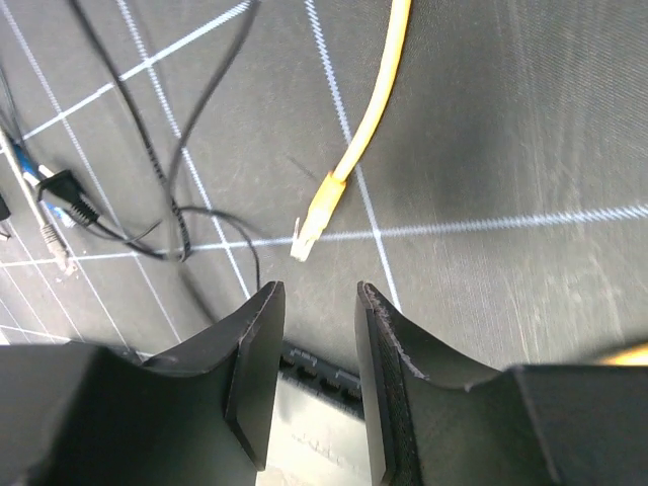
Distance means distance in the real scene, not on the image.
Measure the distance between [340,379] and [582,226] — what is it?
0.506 ft

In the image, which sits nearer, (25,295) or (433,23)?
(433,23)

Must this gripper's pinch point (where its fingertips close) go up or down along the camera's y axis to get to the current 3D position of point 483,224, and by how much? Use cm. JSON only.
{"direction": "up", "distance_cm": 2.5}

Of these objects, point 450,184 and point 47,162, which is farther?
point 47,162

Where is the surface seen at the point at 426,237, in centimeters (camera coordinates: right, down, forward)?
(4.3, -0.2, 17.0)

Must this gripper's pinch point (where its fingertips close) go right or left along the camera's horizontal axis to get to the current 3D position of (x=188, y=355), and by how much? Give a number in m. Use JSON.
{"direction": "left", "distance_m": 0.023}

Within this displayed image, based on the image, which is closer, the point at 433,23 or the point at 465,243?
the point at 433,23

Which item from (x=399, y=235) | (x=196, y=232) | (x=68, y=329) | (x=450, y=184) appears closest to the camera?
(x=450, y=184)

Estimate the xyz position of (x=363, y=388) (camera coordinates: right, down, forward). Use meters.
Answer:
(0.012, 0.047, 0.127)

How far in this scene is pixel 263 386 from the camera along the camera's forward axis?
0.330ft

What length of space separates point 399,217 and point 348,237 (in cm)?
2.9

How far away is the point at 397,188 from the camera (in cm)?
16.7

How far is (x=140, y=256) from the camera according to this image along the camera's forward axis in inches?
11.90

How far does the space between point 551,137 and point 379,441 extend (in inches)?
4.30

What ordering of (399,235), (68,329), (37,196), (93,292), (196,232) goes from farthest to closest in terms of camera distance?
1. (68,329)
2. (93,292)
3. (37,196)
4. (196,232)
5. (399,235)

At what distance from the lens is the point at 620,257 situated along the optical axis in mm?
136

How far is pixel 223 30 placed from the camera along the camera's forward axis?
0.174 metres

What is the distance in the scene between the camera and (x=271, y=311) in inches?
4.43

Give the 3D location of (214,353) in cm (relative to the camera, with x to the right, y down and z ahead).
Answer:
(-2.2, 2.2, 7.8)

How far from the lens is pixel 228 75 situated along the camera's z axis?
0.184m

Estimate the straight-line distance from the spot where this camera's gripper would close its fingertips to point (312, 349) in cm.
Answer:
10.9

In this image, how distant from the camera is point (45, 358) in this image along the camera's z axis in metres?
0.033

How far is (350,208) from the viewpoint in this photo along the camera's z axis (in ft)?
0.600

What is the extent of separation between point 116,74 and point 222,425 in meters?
0.226

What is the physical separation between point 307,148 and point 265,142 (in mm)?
23

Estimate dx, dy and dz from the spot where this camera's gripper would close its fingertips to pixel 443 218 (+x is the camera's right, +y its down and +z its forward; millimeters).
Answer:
(51, -28, 13)

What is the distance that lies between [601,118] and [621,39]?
2.2 centimetres
